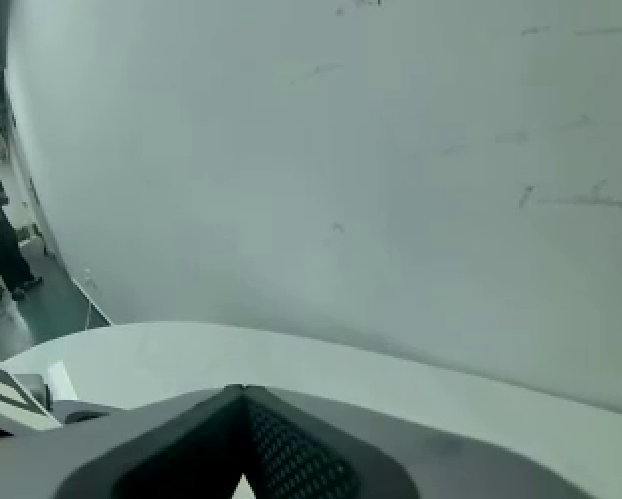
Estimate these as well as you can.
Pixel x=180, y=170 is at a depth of 442mm.
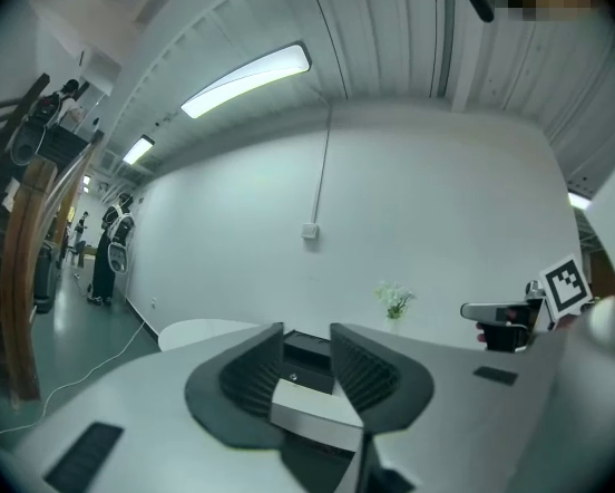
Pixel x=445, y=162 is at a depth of 762mm.
